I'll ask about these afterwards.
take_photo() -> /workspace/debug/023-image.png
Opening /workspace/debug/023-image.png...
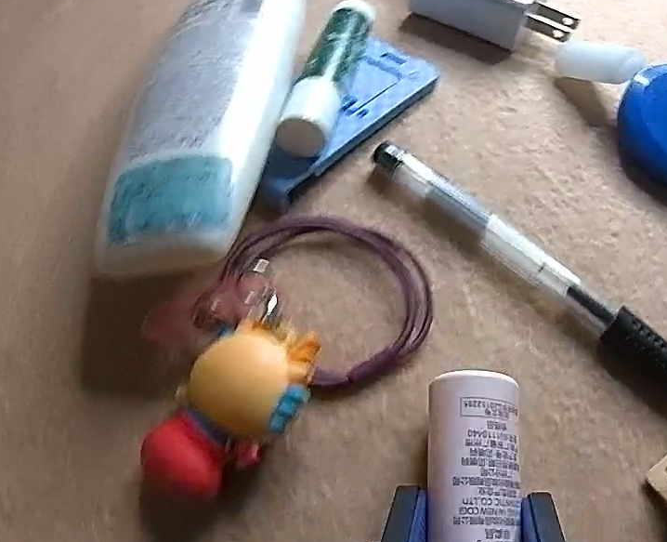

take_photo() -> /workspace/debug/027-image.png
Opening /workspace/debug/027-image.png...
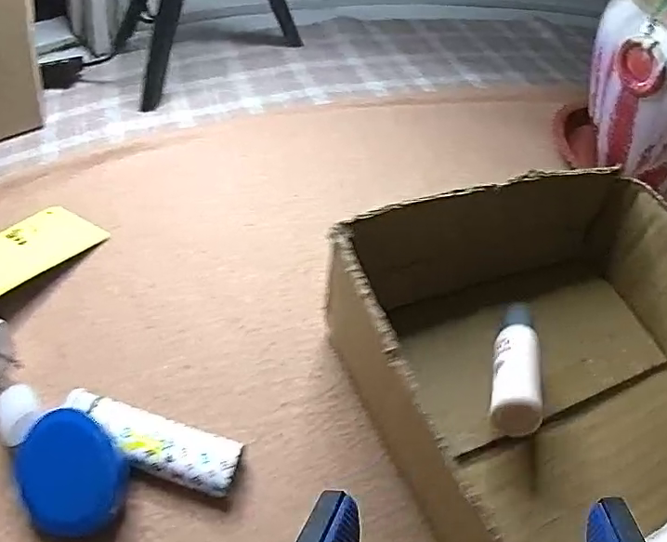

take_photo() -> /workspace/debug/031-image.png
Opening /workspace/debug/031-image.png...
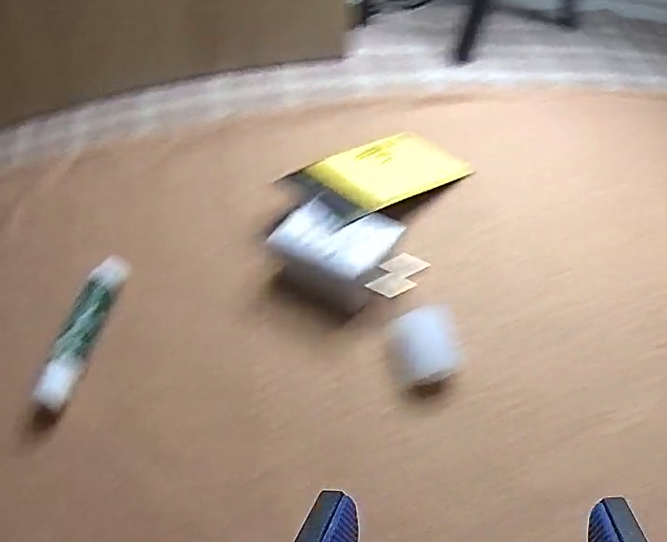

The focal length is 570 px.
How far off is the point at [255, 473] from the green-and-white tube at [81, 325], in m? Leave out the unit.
0.104

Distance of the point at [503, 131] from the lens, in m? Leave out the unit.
0.344

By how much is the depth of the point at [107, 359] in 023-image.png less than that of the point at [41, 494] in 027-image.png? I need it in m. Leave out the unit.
0.047

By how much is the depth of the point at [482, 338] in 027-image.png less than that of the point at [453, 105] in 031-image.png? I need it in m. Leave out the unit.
0.095

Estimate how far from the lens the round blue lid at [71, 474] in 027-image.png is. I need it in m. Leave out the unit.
0.196

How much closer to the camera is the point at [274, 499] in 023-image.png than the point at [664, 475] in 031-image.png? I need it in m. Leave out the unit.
0.079

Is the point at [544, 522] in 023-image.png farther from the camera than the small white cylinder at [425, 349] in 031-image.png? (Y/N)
N.

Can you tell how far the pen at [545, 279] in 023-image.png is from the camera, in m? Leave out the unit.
0.147

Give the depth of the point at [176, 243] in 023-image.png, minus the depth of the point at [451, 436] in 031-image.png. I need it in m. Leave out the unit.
-0.096

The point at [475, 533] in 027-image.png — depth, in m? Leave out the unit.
0.159

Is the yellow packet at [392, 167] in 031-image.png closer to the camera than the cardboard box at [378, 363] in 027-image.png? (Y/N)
N.

